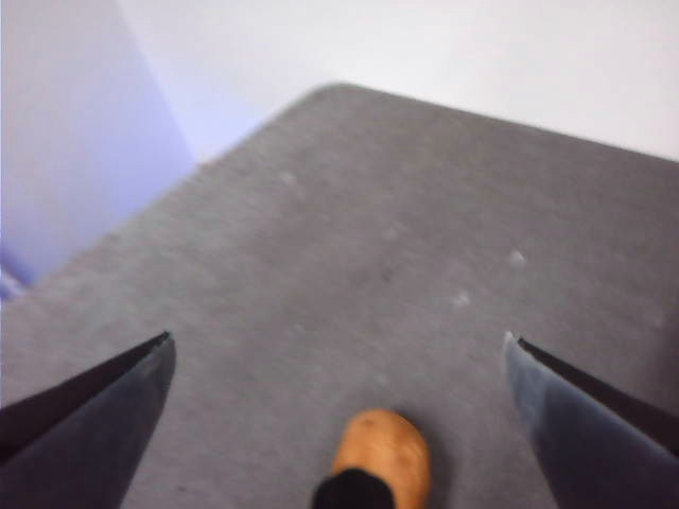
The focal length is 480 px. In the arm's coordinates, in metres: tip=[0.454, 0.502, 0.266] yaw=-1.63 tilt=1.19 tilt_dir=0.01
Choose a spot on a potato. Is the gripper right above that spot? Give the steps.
Potato: at (384, 451)
Where the gripper would land: below the image
Error right in the image ~ -0.005 m
Error up in the image ~ 0.053 m
Image right, in the arm's axes = (cos(yaw), sin(yaw)) = (cos(-1.63), sin(-1.63)) = (-0.059, -0.998)
Image up, in the arm's axes = (-sin(yaw), cos(yaw)) = (0.998, -0.059)
Move = error right * image right + error up * image up = -0.005 * (-0.059, -0.998) + 0.053 * (0.998, -0.059) = (0.053, 0.002) m
New position = tip + move = (0.454, 0.502) + (0.053, 0.002) = (0.507, 0.504) m
Length of the move = sqrt(0.053**2 + 0.002**2) = 0.053 m
Lined up (within 0.02 m)? 0.053 >= 0.02, so no
